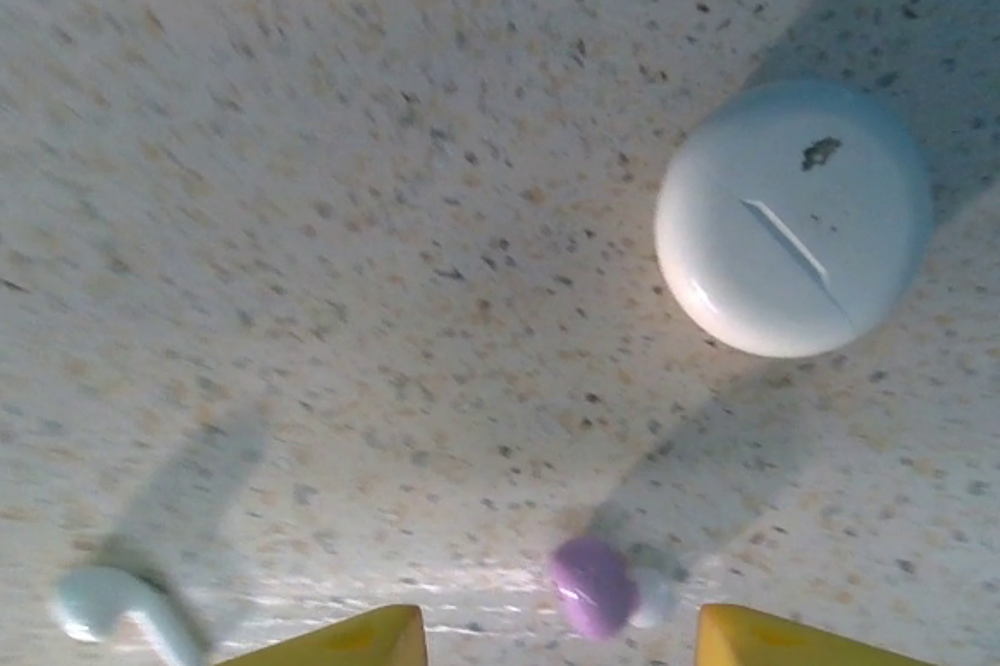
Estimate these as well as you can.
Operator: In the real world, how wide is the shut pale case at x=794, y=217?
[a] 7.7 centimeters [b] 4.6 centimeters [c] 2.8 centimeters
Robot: b
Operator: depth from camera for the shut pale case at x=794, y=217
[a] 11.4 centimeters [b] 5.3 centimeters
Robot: a
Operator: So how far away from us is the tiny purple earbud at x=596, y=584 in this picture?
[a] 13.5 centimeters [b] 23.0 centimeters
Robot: a
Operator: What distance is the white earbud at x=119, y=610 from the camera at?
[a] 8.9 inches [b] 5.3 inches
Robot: b
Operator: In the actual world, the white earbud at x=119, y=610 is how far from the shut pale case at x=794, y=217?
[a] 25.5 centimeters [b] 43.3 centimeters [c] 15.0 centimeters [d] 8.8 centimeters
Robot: c
